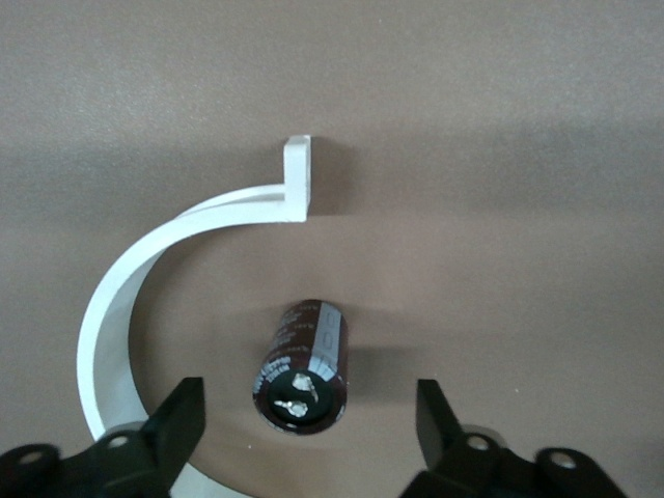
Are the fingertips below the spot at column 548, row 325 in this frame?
Yes.
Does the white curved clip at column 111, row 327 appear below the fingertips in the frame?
No.
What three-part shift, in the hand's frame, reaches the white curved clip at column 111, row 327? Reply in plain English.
0.076 m to the left, 0.035 m up and 0.008 m back, relative to the hand.
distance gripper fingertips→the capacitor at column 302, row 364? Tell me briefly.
Close to 0.050 m.
